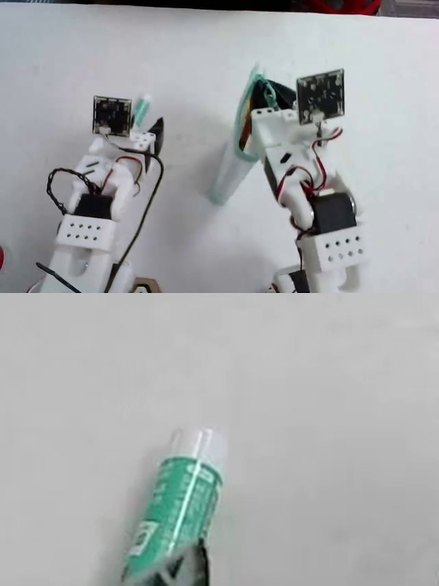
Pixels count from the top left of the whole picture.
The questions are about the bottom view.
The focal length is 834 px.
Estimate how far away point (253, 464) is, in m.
0.265
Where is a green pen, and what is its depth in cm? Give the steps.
Pixel: (174, 505)
Edges: (148, 496), (211, 519)
Span in the image = sqrt((211 - 148)^2 + (519 - 496)^2) = 67 px
Physical span: about 1.9 cm
Depth = focal length * physical span / span in the image = 834 * 1.9 / 67 = 23.7 cm
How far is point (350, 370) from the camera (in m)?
0.289
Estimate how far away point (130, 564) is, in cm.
23.1
